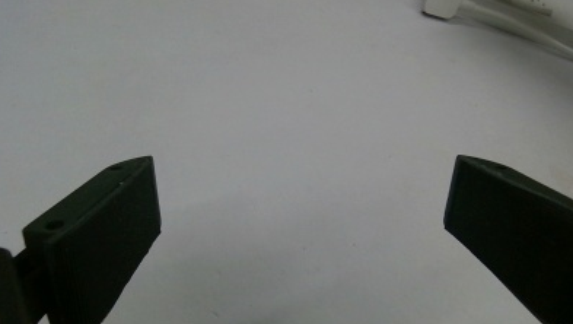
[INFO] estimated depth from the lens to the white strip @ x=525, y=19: 35.4 cm
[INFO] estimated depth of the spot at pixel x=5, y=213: 15.0 cm
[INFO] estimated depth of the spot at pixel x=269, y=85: 24.1 cm
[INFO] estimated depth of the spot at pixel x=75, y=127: 18.8 cm
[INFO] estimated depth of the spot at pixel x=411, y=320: 14.9 cm
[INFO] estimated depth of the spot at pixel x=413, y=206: 19.1 cm
